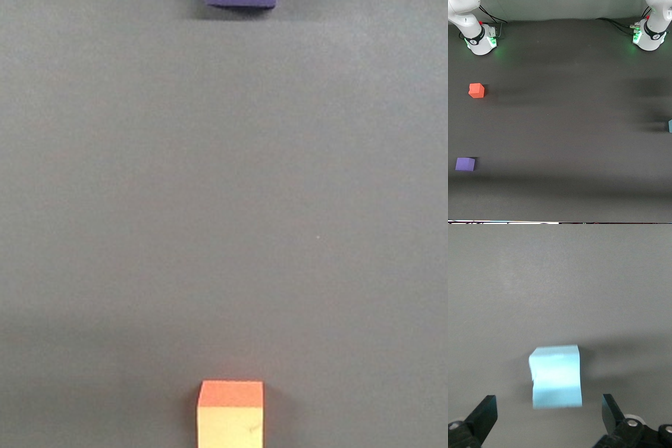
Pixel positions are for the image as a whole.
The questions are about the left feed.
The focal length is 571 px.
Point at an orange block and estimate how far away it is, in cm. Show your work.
Location: (231, 425)
Edge pixels: (196, 425), (263, 425)
Span in pixels = 263 - 196 = 67 px
Real span ≈ 6.3 cm
Distance = focal length * real span / span in pixels = 571 * 6.3 / 67 = 53.7 cm
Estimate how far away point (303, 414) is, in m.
0.580
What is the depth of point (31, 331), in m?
0.579
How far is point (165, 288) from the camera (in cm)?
56.0
